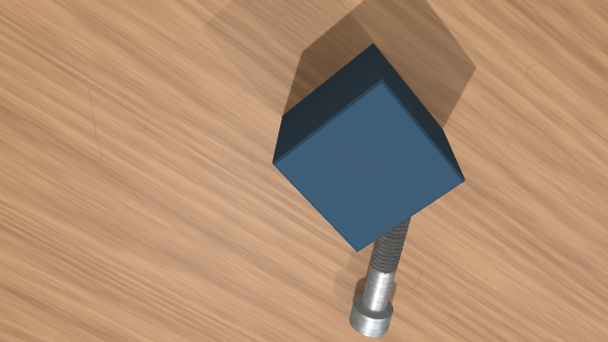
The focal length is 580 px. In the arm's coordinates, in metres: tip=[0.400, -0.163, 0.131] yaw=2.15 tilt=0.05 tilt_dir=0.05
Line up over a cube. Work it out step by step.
Cube: pixel (365, 150)
Where the gripper would land: (317, 154)
Offset right in the picture: about 0.011 m
Offset up in the picture: about 0.001 m
Picture right, in the arm's axes = (cos(yaw), sin(yaw)) = (cos(2.15), sin(2.15)) = (-0.547, 0.837)
Picture up, in the arm's axes = (-sin(yaw), cos(yaw)) = (-0.837, -0.547)
Move = offset right * picture right + offset up * picture up = 0.011 * (-0.547, 0.837) + 0.001 * (-0.837, -0.547) = (-0.007, 0.009) m
Goal = tip + move = (0.400, -0.163) + (-0.007, 0.009) = (0.393, -0.154) m
Length of the move = sqrt((-0.007)^2 + 0.009^2) = 0.011 m
Lined up before moving (within 0.02 m)? 0.011 < 0.02, so yes
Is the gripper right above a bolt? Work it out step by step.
Bolt: pixel (378, 285)
Where the gripper would land: (317, 154)
Offset right in the picture: about 0.018 m
Offset up in the picture: about -0.050 m
Picture right, in the arm's axes = (cos(yaw), sin(yaw)) = (cos(2.15), sin(2.15)) = (-0.547, 0.837)
Picture up, in the arm's axes = (-sin(yaw), cos(yaw)) = (-0.837, -0.547)
Move = offset right * picture right + offset up * picture up = 0.018 * (-0.547, 0.837) + (-0.050) * (-0.837, -0.547) = (0.032, 0.042) m
Goal = tip + move = (0.400, -0.163) + (0.032, 0.042) = (0.432, -0.121) m
Length of the move = sqrt(0.032^2 + 0.042^2) = 0.053 m
Lined up (within 0.02 m)? 0.053 >= 0.02, so no
